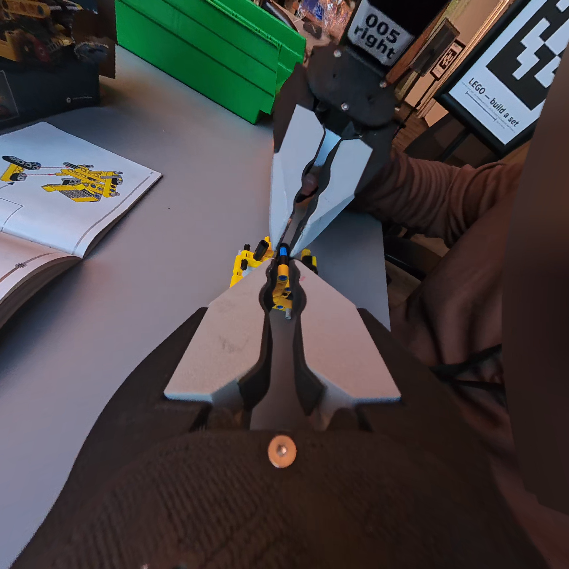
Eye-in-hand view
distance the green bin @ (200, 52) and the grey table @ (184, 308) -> About 37.4 cm
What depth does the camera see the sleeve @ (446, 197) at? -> About 33.6 cm
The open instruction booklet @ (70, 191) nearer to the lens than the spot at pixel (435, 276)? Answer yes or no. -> Yes
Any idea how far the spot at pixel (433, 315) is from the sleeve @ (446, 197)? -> About 17.4 cm
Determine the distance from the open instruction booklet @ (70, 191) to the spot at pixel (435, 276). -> About 38.5 cm
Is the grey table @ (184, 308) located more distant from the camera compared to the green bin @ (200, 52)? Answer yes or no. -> No
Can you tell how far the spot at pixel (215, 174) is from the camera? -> About 27.2 cm
